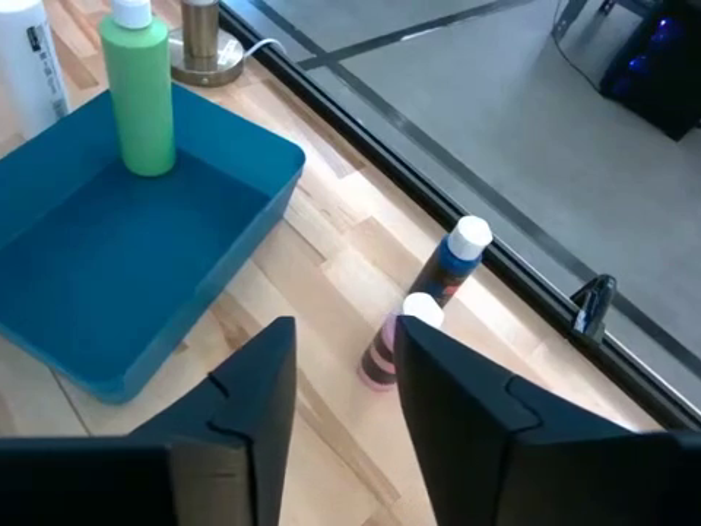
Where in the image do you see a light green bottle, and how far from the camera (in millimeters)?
(140, 94), 366 millimeters

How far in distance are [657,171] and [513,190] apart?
0.80 metres

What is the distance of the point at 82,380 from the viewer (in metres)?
0.26

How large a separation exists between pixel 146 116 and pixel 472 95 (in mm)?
2077

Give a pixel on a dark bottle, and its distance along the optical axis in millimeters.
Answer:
[459, 254], 365 millimeters

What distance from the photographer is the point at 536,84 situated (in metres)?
2.41

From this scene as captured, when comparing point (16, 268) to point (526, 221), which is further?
point (526, 221)

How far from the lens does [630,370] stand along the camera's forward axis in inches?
16.60

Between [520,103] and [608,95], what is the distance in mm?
517

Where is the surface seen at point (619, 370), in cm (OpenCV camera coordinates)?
(22.8, 9.1, 42.4)

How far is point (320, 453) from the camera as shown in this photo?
0.34m

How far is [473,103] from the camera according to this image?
2.19 meters

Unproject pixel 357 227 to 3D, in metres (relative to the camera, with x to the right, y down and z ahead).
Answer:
(0.005, -0.035, 0.463)

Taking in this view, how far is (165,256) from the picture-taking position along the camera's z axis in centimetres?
39.2

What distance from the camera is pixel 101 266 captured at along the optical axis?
1.221 ft

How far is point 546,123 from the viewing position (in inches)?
87.87

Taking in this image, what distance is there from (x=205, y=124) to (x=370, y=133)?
0.599 feet

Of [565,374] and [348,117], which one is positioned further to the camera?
[348,117]

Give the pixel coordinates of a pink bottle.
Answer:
(386, 344)

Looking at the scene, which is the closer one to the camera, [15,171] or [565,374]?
[15,171]
